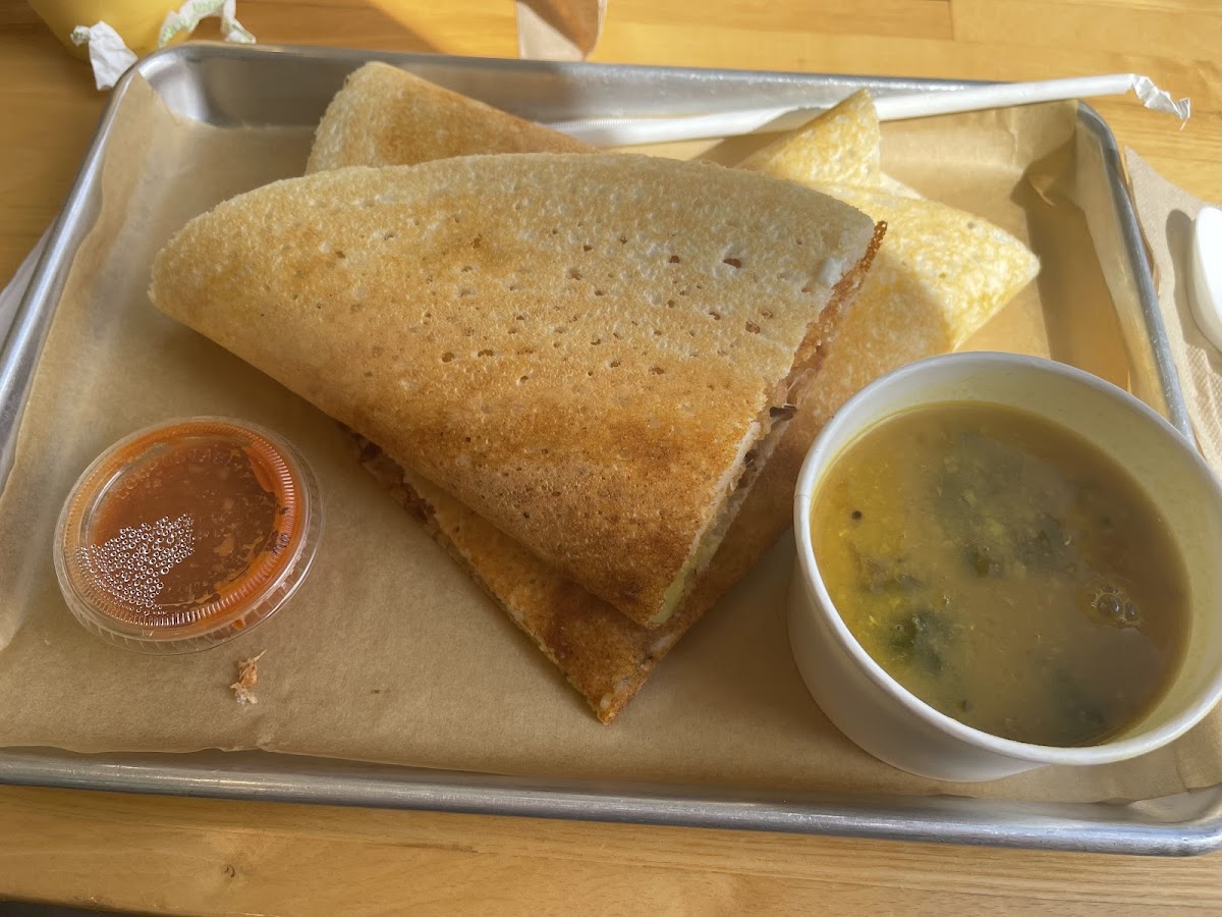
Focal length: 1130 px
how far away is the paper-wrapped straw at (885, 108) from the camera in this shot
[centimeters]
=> 35.1cm.
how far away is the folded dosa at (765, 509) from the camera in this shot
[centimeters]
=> 28.2cm.
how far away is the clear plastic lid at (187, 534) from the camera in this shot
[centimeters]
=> 27.7cm.
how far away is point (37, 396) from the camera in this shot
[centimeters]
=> 29.2cm.
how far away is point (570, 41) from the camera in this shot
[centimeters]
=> 35.6cm.
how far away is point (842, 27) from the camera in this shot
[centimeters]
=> 39.0cm.
